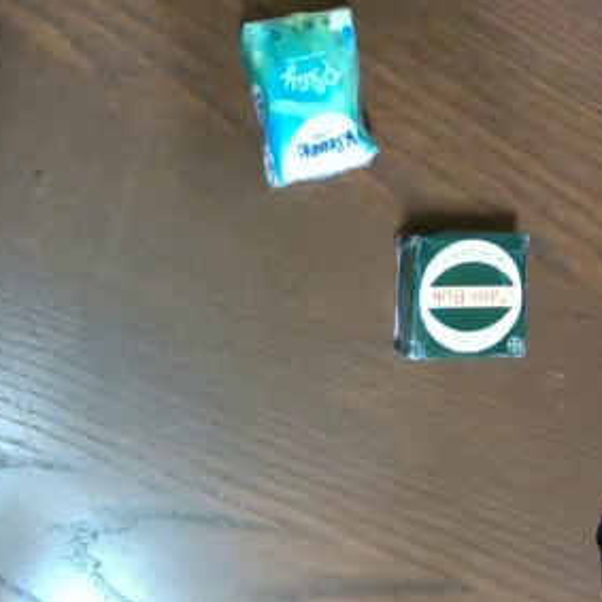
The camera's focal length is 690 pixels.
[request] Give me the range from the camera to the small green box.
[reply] The small green box sits about 34.2 centimeters away.
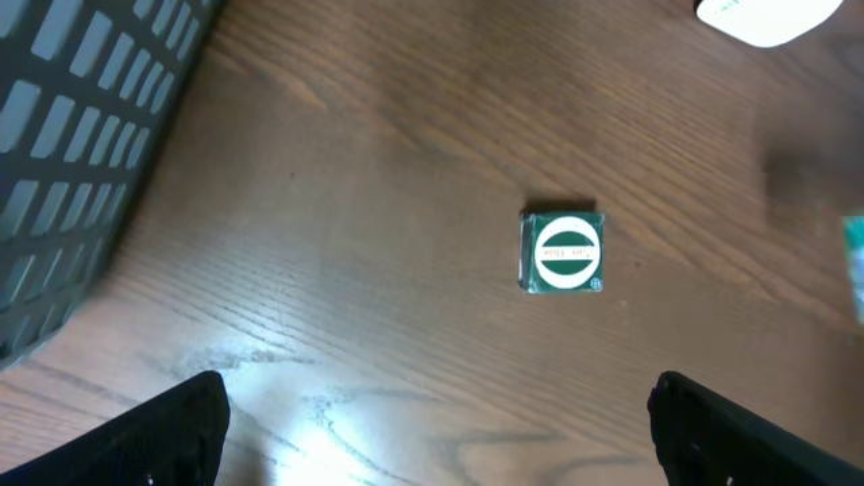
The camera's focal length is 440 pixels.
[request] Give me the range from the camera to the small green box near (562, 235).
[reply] The small green box near (562, 235) sits about 34.2 centimeters away.
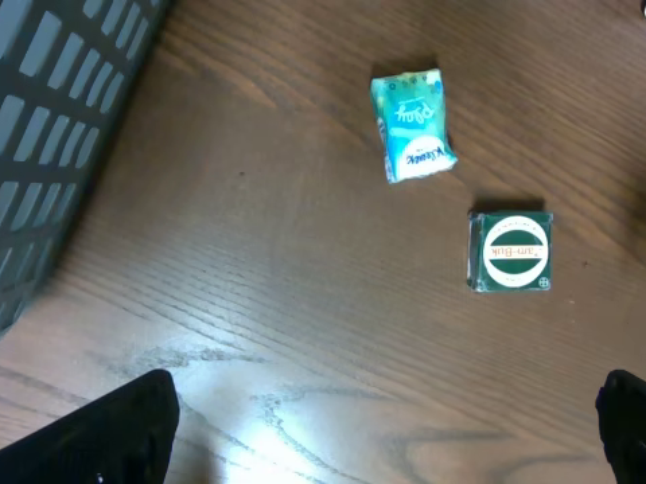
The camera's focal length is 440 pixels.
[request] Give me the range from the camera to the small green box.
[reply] The small green box sits about 34.2 centimeters away.
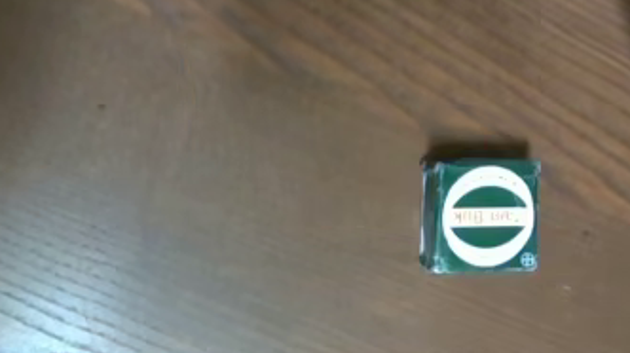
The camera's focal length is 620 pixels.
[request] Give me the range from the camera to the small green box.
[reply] The small green box sits about 34.2 centimeters away.
